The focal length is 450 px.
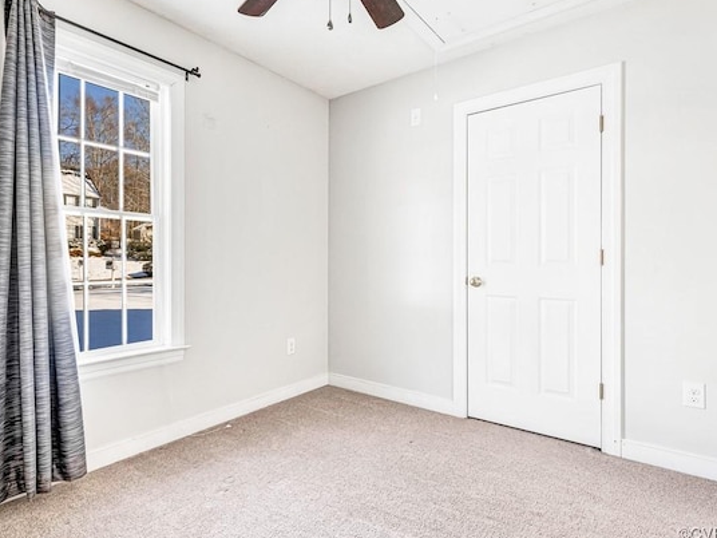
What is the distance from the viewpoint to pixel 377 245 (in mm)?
3625

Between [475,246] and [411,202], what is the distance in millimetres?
619

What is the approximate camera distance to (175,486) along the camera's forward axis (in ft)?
6.99

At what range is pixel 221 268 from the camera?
295cm

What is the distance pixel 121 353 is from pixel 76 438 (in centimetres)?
50

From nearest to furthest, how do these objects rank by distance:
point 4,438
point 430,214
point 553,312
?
point 4,438
point 553,312
point 430,214

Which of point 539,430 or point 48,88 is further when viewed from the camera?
point 539,430

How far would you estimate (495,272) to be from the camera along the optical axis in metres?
3.02

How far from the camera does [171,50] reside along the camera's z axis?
2.62 metres

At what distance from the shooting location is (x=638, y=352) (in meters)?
2.53

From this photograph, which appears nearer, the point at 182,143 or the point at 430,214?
the point at 182,143

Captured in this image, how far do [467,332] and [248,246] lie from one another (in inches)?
65.2

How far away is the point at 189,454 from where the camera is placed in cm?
248

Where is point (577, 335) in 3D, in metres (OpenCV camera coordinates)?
(1.29, 0.39, 2.73)

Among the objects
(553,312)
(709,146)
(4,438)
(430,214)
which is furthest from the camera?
(430,214)

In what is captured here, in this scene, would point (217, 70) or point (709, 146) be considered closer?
point (709, 146)

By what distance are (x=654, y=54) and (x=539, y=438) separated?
89.0 inches

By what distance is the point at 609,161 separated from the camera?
259 cm

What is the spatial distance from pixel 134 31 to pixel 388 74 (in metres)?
1.78

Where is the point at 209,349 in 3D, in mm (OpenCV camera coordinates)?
(-987, 533, 2890)

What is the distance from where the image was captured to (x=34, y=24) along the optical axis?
1940mm

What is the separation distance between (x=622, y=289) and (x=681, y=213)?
18.9 inches

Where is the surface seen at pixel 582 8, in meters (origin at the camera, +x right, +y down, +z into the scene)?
(1.26, -1.47, 2.58)
